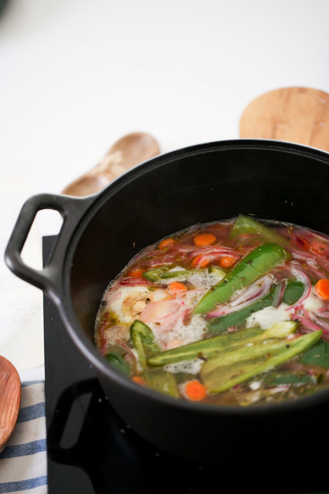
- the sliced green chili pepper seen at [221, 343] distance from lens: 51.8 cm
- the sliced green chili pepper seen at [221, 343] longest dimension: 11.5 cm
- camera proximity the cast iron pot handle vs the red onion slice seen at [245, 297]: the cast iron pot handle
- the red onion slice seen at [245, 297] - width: 1.2 cm
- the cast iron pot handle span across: 3.7 cm
